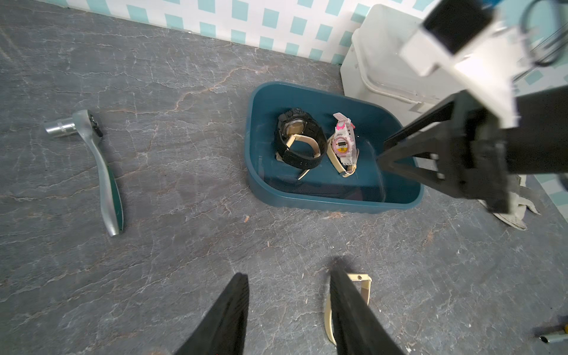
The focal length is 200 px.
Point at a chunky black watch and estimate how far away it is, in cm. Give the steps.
Position in the image: (296, 122)
Edge pixels: (285, 112), (313, 168)
Span in the image = √((313 - 285)² + (168 - 112)²) = 63 px
True span ≈ 8.3 cm
Distance = focal length · true span / span in the image = 200 · 8.3 / 63 = 26.3 cm
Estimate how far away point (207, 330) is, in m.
0.062
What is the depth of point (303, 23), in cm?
42.1
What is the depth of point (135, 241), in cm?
20.7
